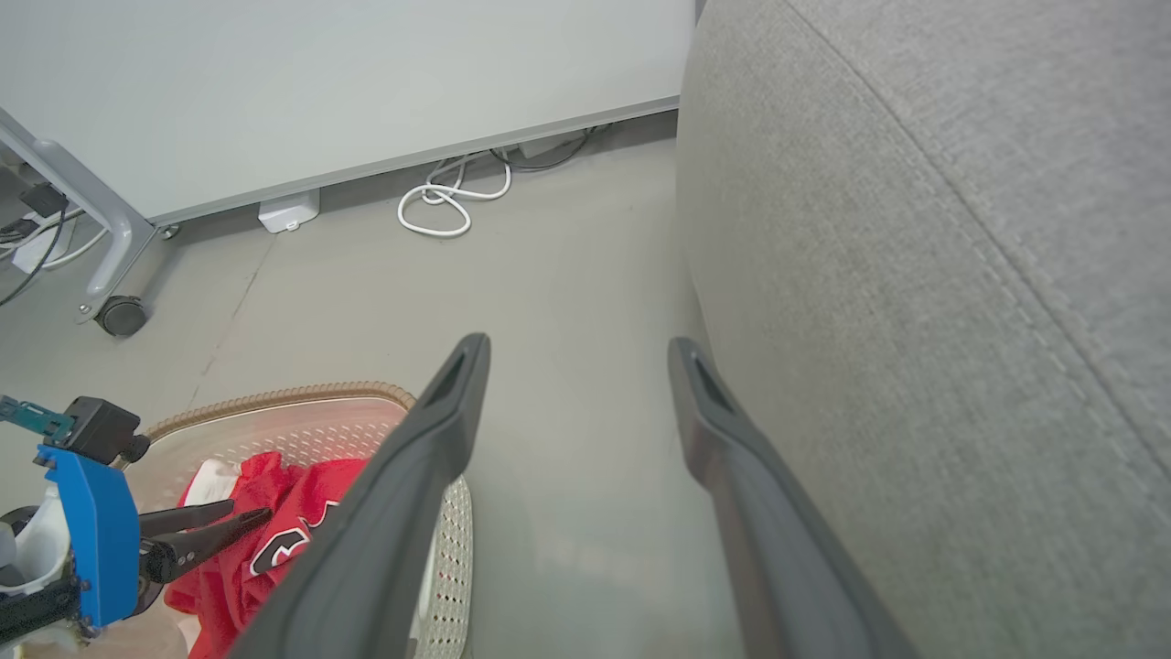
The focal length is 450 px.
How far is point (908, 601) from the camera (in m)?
0.120
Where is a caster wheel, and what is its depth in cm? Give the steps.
Position in the image: (120, 318)
Opposite edges: (106, 331), (138, 299)
Apparent span = sqrt((138 - 106)^2 + (331 - 299)^2) = 45 px
True span: about 6.5 cm
Distance from the camera = focal length * true span / apparent span = 450 * 6.5 / 45 = 65.0 cm
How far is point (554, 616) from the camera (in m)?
0.369
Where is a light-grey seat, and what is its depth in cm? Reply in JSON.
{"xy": [925, 140], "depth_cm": 13.6}
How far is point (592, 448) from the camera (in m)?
0.448
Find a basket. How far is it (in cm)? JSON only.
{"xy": [327, 422], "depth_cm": 37.1}
